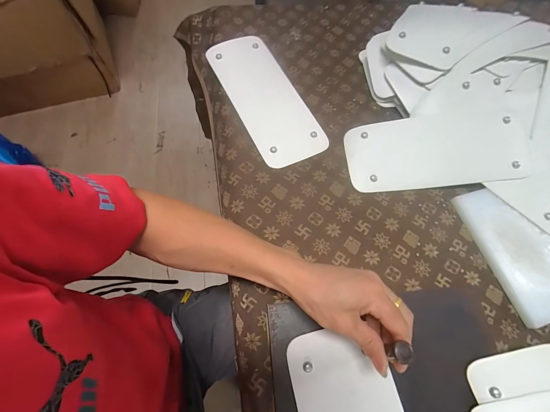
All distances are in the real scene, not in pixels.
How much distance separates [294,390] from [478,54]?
589 mm

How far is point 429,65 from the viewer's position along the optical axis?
0.465 metres

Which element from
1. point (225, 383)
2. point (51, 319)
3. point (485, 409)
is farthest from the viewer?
point (225, 383)

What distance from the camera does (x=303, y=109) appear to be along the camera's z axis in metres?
0.492

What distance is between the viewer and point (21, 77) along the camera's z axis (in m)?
1.102

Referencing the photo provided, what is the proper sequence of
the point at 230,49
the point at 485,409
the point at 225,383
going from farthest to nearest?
the point at 225,383, the point at 230,49, the point at 485,409

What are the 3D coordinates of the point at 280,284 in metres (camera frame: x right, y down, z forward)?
(0.007, 0.088, 0.307)

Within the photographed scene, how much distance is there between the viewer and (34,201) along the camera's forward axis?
7.88 inches

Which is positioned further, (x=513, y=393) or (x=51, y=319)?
(x=513, y=393)

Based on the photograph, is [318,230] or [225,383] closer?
[318,230]

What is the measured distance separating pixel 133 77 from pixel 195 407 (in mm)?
1496

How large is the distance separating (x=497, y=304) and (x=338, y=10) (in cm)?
64.1

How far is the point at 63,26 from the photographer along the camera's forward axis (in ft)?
3.297

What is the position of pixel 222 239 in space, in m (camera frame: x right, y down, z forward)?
(-0.061, 0.039, 0.318)

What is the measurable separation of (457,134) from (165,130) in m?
1.202

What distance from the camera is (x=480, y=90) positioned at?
1.510ft

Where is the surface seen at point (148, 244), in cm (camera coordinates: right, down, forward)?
(-14.6, 4.4, 31.8)

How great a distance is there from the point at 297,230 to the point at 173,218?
7.11 inches

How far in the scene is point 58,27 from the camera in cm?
99.6

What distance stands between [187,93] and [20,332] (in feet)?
4.556

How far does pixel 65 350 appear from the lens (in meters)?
0.194

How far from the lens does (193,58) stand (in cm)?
63.5

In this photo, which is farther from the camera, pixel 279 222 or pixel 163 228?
pixel 279 222
